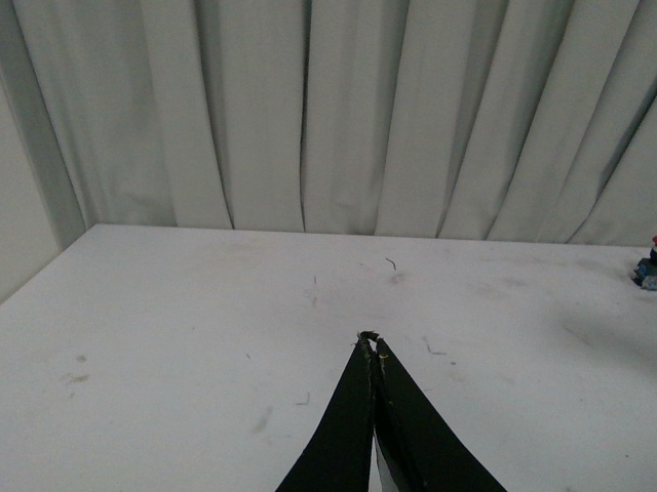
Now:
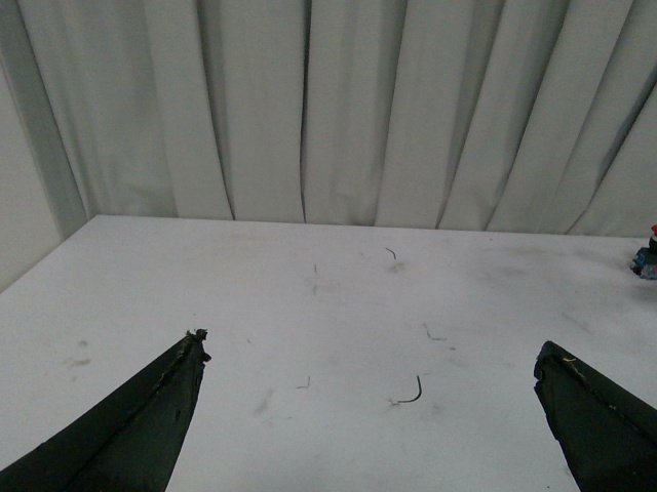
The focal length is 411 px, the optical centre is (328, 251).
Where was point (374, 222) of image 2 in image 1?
[373, 232]
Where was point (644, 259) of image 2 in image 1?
[645, 270]
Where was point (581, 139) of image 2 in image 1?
[582, 150]
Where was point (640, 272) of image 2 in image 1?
[641, 283]
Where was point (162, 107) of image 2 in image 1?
[161, 117]
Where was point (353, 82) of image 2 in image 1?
[353, 93]
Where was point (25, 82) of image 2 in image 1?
[23, 93]
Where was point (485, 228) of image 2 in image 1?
[485, 237]
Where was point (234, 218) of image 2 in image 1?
[233, 228]
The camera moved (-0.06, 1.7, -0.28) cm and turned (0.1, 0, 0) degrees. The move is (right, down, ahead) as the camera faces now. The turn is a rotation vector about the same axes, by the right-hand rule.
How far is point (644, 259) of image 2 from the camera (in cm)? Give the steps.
Match in image 1: (645, 270)
Lens distortion: small
Without the rotation = (645, 270) rotated by (-0.1, 0, 0) degrees = (645, 271)
Disparity in y = 271 - 259 = 12 px
Pixels from centre = 271 - 251 = 20 px
Depth = (focal length · move down - pixels from centre · move ahead) / disparity = (411 · 1.7 - 20 · (-0.28)) / 12 = (698.7 - (-5.6)) / 12 = 704.3 / 12 = 58.7 cm
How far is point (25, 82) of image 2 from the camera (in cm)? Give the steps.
Match in image 1: (23, 93)
Lens distortion: small
Without the rotation = (23, 93) rotated by (-0.1, 0, 0) degrees = (23, 94)
Disparity in y = 94 - 82 = 12 px
Pixels from centre = 94 - 251 = -157 px
Depth = (focal length · move down - pixels from centre · move ahead) / disparity = (411 · 1.7 - (-157) · (-0.28)) / 12 = (698.7 - 43.96) / 12 = 654.74 / 12 = 54.6 cm
